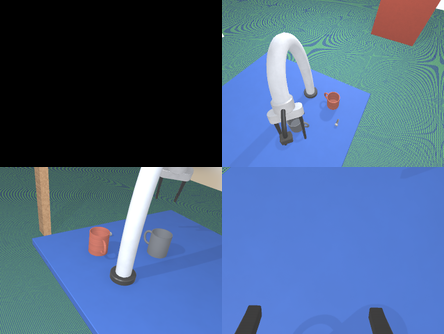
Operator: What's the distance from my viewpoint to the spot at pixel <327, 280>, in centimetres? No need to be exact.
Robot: 34
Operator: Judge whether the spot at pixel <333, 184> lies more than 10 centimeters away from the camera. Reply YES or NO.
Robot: YES.
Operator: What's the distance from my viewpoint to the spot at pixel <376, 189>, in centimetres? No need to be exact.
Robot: 35
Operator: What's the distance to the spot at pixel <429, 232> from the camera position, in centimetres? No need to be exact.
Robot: 35
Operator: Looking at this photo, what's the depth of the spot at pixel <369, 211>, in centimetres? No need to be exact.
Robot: 35
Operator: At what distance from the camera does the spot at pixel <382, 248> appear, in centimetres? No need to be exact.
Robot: 35
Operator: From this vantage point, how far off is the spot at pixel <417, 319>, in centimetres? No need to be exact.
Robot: 35
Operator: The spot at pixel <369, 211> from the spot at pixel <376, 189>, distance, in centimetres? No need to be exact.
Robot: 4
